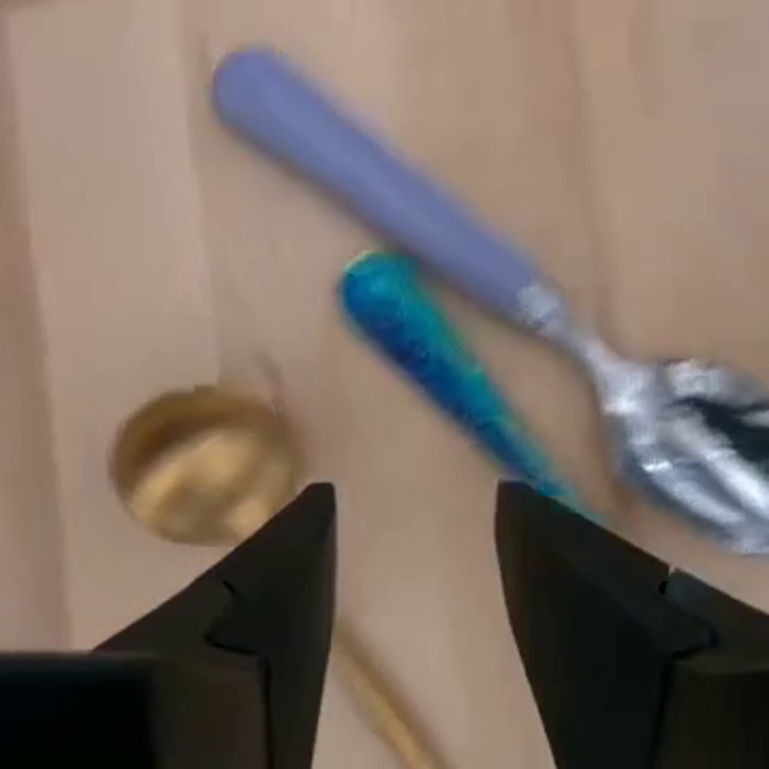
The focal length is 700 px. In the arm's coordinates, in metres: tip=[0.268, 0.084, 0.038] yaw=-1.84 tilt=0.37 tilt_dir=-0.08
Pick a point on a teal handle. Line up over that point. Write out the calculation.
Teal handle: pixel (443, 368)
Where the gripper would land: (423, 469)
Offset right in the picture ≈ 0.004 m
Offset up in the picture ≈ 0.023 m
Picture right, in the arm's axes = (cos(yaw), sin(yaw)) = (cos(-1.84), sin(-1.84)) = (-0.266, -0.964)
Picture up, in the arm's axes = (-sin(yaw), cos(yaw)) = (0.964, -0.266)
Move = offset right × picture right + offset up × picture up = 0.004 × (-0.266, -0.964) + 0.023 × (0.964, -0.266) = (0.021, -0.010) m
Goal = tip + move = (0.268, 0.084) + (0.021, -0.010) = (0.289, 0.074) m
Distance to move = √(0.021² + (-0.010)²) = 0.023 m
Lined up already (within 0.02 m)? 0.023 ≥ 0.02, so no
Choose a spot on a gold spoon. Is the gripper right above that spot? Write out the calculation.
Gold spoon: pixel (201, 462)
Where the gripper would land: (423, 469)
Offset right in the picture ≈ -0.048 m
Offset up in the picture ≈ 0.002 m
Picture right, in the arm's axes = (cos(yaw), sin(yaw)) = (cos(-1.84), sin(-1.84)) = (-0.266, -0.964)
Picture up, in the arm's axes = (-sin(yaw), cos(yaw)) = (0.964, -0.266)
Move = offset right × picture right + offset up × picture up = -0.048 × (-0.266, -0.964) + 0.002 × (0.964, -0.266) = (0.015, 0.046) m
Goal = tip + move = (0.268, 0.084) + (0.015, 0.046) = (0.283, 0.130) m
Distance to move = √(0.015² + 0.046²) = 0.048 m
Lined up (within 0.02 m)? 0.048 ≥ 0.02, so no
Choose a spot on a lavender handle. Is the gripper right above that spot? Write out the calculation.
Lavender handle: pixel (473, 244)
Where the gripper would land: (423, 469)
Offset right in the picture ≈ 0.011 m
Offset up in the picture ≈ 0.051 m
Picture right, in the arm's axes = (cos(yaw), sin(yaw)) = (cos(-1.84), sin(-1.84)) = (-0.266, -0.964)
Picture up, in the arm's axes = (-sin(yaw), cos(yaw)) = (0.964, -0.266)
Move = offset right × picture right + offset up × picture up = 0.011 × (-0.266, -0.964) + 0.051 × (0.964, -0.266) = (0.046, -0.024) m
Goal = tip + move = (0.268, 0.084) + (0.046, -0.024) = (0.314, 0.060) m
Distance to move = √(0.046² + (-0.024)²) = 0.052 m
Lined up (within 0.02 m)? 0.052 ≥ 0.02, so no
